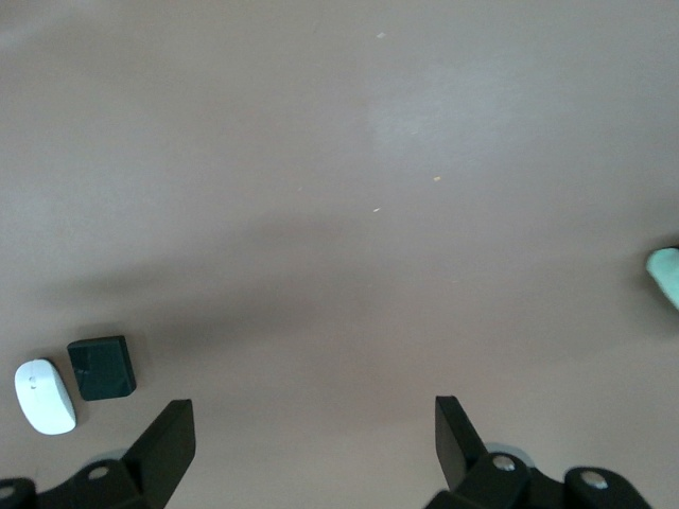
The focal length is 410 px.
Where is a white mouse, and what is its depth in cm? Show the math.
Location: (46, 403)
Edges: (28, 362), (58, 434)
Apparent size = sqrt((58 - 28)^2 + (434 - 362)^2) = 78 px
Actual size ≈ 11.2 cm
Distance = focal length * actual size / apparent size = 410 * 11.2 / 78 = 58.9 cm
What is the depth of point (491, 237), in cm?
51.9
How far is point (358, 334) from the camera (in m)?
0.552
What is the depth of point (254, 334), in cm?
55.7
